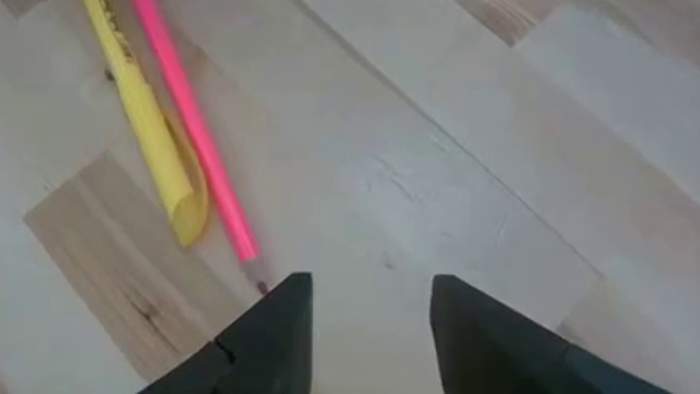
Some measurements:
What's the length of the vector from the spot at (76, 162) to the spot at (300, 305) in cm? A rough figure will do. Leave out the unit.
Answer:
14
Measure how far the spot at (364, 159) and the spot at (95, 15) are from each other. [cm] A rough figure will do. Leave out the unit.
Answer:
12
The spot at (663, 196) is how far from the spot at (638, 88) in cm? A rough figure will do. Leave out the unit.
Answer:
4
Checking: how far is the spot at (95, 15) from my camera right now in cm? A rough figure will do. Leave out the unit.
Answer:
21
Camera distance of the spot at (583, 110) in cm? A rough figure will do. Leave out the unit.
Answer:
21
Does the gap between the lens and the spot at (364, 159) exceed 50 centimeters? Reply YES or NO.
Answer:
NO
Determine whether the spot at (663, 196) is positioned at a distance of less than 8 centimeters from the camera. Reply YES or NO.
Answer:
NO
